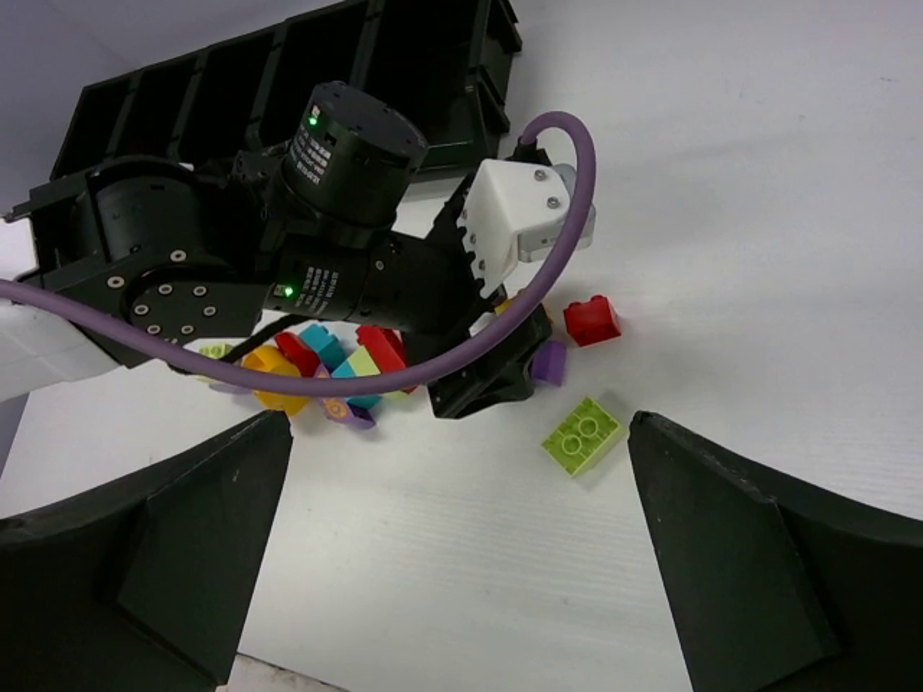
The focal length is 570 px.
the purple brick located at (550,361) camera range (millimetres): 410
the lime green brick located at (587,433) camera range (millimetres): 381
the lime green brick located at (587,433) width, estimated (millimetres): 46
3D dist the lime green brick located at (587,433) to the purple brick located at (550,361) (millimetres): 59
